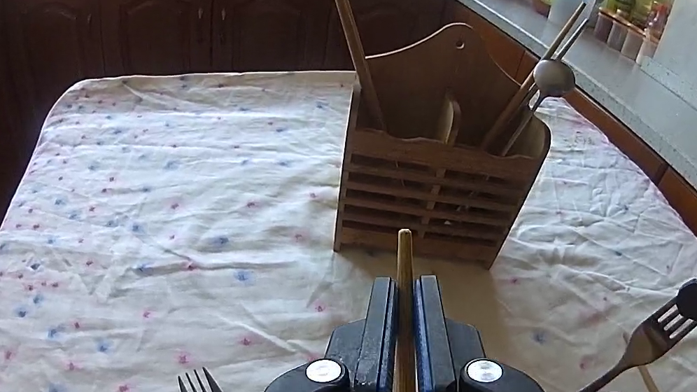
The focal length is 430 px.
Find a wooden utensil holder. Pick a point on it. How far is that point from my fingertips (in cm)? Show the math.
Where the fingertips would meet: pixel (398, 291), depth ≈ 13.1 cm
Wooden utensil holder: pixel (461, 197), depth ≈ 32.9 cm
Ahead = object depth - fingertip depth = 32.9 - 13.1 = 19.8 cm
Right of the fingertips ≈ 4.8 cm
Down from the fingertips ≈ -2.0 cm
Distance = √(ahead² + right² + down²) = √(19.8² + 4.8² + (-2.0)²) = 20.5 cm
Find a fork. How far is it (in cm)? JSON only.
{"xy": [663, 327], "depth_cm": 19.0}
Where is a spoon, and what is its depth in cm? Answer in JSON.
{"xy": [554, 78], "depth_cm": 32.2}
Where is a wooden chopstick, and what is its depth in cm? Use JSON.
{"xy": [368, 93], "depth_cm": 29.5}
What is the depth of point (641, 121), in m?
0.646
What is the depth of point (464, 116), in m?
0.352
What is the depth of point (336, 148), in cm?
47.5
